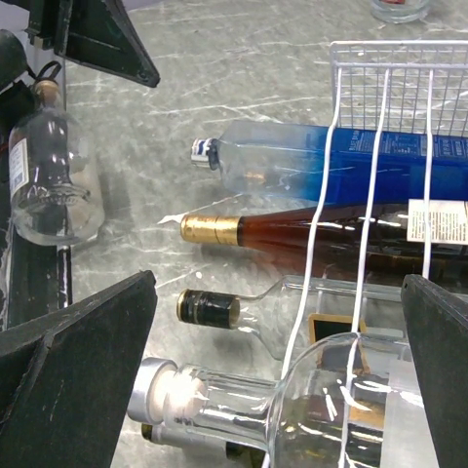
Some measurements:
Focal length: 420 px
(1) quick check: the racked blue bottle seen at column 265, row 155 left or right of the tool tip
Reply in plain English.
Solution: I'm going with left.
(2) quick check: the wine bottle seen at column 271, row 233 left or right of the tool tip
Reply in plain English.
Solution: I'm going with left.
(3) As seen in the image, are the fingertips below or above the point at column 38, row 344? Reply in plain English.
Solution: In the image, the fingertips are above the point at column 38, row 344.
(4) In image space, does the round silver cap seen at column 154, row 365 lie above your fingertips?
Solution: No.
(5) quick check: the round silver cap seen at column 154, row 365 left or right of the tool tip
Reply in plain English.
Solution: I'm going with left.
